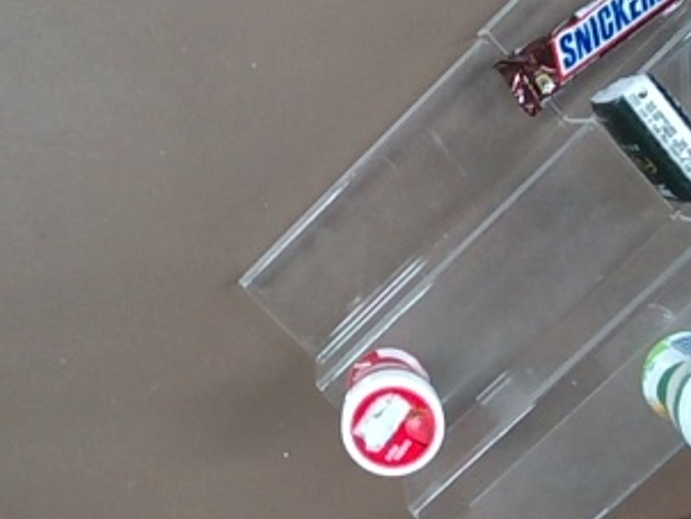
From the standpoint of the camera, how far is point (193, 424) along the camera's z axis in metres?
0.637

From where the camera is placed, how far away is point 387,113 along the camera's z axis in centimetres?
61.3

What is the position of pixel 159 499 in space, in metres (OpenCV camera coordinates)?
(-0.133, 0.172, 0.643)

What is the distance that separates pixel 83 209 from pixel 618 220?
365 mm

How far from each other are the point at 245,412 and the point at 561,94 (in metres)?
0.303

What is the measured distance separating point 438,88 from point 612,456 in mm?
272

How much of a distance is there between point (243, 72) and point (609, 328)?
0.991 feet

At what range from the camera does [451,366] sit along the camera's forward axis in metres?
0.623

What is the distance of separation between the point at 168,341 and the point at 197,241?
0.074 metres

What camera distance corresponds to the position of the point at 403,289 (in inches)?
24.56

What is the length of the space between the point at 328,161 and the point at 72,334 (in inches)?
8.48

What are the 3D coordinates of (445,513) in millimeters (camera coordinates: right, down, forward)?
(70, 178, 625)

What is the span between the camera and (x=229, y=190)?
621mm

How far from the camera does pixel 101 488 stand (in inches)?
25.30

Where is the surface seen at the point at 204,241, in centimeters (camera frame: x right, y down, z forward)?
(-9.6, -1.2, 62.5)

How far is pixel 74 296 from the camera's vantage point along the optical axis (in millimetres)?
630

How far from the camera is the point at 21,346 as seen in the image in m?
0.634

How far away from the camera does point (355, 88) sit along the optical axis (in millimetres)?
612
